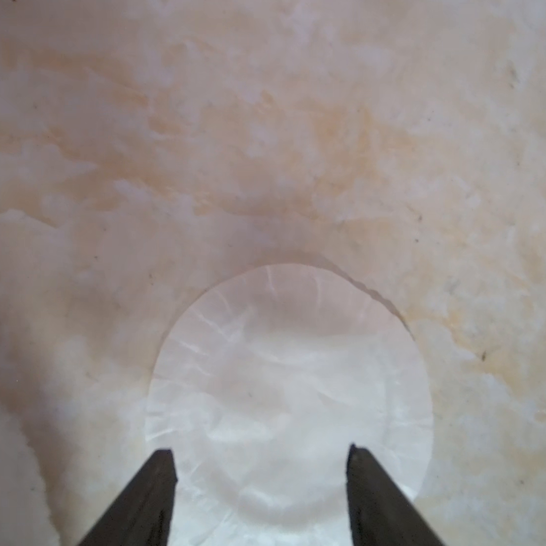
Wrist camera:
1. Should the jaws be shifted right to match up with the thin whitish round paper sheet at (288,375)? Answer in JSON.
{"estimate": true}
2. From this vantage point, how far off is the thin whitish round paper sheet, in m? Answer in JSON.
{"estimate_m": 0.144}
